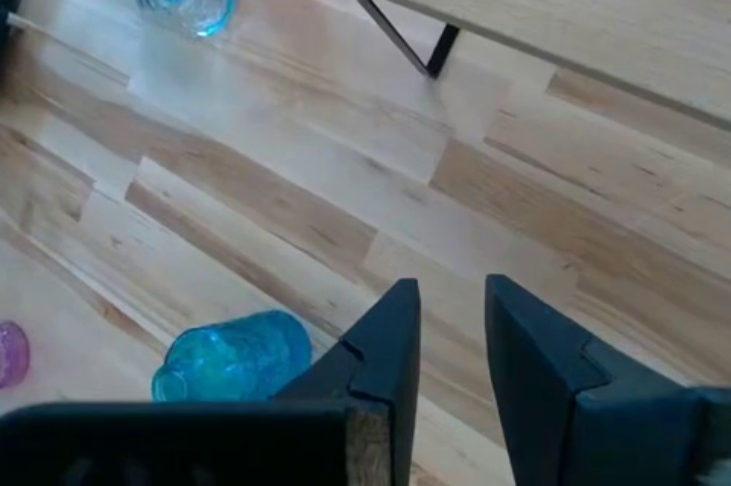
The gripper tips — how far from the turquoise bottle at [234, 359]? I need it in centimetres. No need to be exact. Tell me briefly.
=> Roughly 23 cm.
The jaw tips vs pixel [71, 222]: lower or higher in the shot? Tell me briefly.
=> The jaw tips are lower in the shot.
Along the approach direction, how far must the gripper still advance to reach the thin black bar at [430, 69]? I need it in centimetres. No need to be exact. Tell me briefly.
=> About 27 cm along the axis.
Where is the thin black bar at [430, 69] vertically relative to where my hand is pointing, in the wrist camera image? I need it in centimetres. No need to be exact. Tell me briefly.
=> Roughly 3 cm up.
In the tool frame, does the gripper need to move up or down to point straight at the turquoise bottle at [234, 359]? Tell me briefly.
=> Move down.
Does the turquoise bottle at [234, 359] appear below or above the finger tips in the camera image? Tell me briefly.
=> The turquoise bottle at [234, 359] appears below the finger tips in the camera image.
